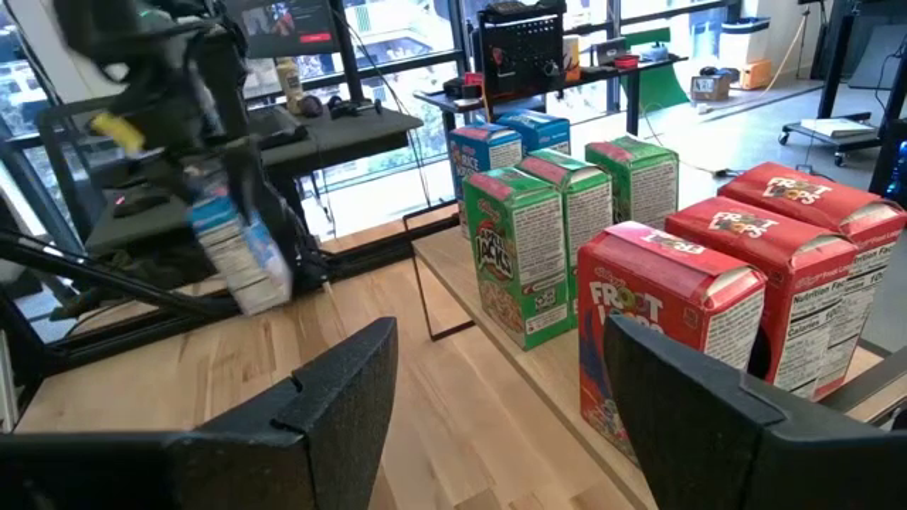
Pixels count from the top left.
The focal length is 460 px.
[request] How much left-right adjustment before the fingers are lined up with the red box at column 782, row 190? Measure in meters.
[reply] Something like 0.160 meters to the right.
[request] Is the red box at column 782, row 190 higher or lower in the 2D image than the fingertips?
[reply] In the 2D image, the red box at column 782, row 190 appears higher than the fingertips.
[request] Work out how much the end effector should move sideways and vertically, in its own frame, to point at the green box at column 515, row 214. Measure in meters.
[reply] The gripper should go 0.023 meters to the right and 0.024 meters down.
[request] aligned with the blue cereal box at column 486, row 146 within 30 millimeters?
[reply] yep
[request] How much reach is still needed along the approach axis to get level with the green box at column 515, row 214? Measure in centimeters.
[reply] Estimated 19.5 centimeters.
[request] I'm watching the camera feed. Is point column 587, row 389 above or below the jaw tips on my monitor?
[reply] Point column 587, row 389 appears below the jaw tips in the photo.
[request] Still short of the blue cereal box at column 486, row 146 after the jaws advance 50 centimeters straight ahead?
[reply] nope
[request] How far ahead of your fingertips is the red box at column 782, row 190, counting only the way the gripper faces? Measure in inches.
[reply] 5.7 inches more.
